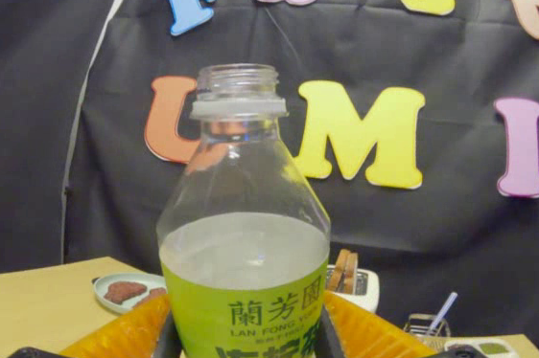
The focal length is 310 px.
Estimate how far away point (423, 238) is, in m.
0.64
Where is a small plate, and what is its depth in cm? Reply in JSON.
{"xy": [154, 281], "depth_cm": 67.7}
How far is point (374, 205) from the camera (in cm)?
69.7
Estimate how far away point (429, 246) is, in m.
0.63
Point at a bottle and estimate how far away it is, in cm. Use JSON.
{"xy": [245, 227], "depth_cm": 9.5}
